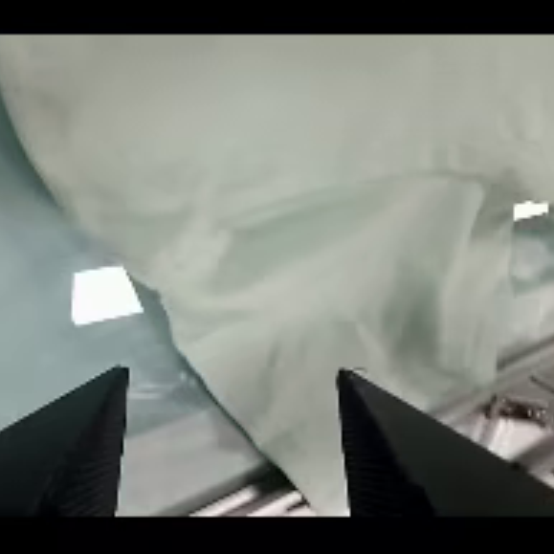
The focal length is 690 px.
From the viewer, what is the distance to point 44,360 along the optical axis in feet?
0.700

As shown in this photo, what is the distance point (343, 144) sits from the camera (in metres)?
0.259

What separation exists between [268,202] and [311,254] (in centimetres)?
3.7

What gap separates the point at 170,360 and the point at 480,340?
21.6 centimetres

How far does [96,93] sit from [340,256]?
0.131 metres

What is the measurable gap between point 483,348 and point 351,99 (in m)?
0.210

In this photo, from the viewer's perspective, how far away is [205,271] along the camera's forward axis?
240 mm

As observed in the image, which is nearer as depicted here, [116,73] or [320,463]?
[116,73]

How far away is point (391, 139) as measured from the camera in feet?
0.902

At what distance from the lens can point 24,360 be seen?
20.9 centimetres

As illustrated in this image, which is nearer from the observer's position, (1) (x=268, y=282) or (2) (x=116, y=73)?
(2) (x=116, y=73)

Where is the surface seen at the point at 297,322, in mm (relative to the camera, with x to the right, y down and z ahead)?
(8, 19, 287)

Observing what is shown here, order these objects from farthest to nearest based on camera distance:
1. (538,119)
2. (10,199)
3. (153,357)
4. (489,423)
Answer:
(489,423) → (538,119) → (153,357) → (10,199)

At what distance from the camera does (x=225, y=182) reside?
0.755 ft

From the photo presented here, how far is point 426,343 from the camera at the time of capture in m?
0.362

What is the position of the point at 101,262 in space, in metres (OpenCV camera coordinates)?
(-0.054, -0.004, 0.211)

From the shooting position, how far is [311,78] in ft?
0.770

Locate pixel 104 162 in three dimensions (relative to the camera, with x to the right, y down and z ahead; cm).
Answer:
(-5.0, -3.3, 19.7)

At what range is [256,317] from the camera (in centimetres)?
27.0

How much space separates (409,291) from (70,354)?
0.564 ft

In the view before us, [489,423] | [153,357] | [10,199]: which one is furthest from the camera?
[489,423]

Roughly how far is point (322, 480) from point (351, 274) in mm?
121
